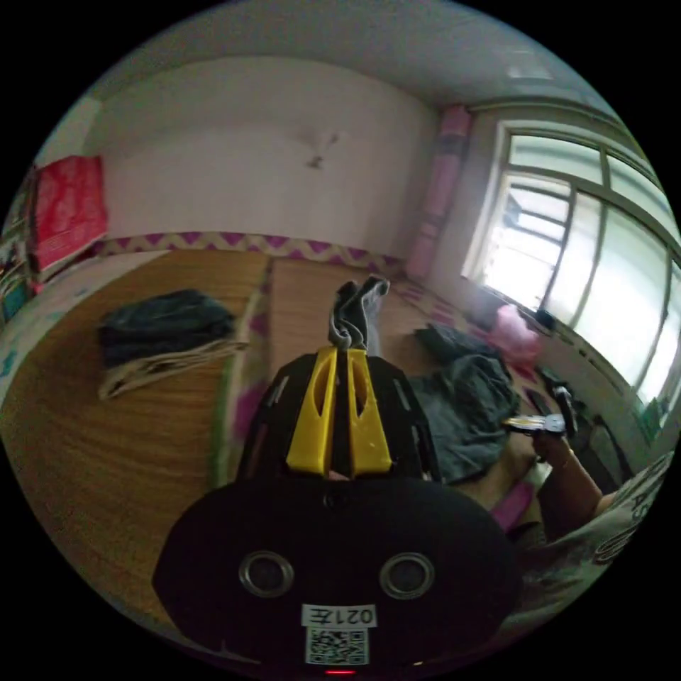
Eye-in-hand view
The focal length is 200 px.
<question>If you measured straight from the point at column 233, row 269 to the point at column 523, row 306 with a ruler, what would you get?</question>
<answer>roughly 2.1 metres</answer>
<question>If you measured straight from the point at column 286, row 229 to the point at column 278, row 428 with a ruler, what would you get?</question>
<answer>roughly 2.0 metres</answer>
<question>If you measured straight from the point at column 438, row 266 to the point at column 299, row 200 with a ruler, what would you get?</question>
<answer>roughly 1.4 metres</answer>
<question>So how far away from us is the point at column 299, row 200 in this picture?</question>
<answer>roughly 1.5 metres</answer>
